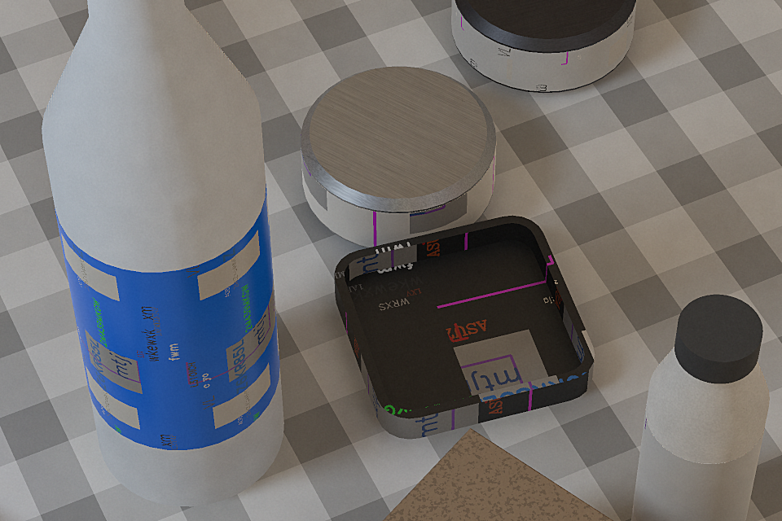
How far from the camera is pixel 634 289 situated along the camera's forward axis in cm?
99.8

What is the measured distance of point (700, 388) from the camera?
827 mm

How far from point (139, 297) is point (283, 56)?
28.5 cm

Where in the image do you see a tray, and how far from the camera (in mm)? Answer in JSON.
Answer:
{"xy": [463, 326], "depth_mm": 982}

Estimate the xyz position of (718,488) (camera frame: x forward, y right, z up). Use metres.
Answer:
(0.861, 0.121, -0.084)

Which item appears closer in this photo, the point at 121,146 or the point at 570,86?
the point at 121,146

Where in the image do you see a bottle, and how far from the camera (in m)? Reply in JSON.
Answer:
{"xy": [704, 418], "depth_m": 0.832}

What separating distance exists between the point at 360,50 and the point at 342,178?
11.5cm

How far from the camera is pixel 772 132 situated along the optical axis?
1.054 metres

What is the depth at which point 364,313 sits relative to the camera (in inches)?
38.85

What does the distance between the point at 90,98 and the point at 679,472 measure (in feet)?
0.848

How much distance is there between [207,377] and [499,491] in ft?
0.383

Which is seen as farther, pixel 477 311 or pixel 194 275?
pixel 477 311

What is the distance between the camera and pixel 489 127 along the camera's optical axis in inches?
39.84

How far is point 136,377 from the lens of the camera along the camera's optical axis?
2.839 feet

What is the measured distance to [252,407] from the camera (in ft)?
2.950

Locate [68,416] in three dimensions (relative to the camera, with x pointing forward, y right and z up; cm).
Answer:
(95.8, -13.3, -6.4)

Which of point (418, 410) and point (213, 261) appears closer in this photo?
point (213, 261)

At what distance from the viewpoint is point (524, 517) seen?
0.839 m
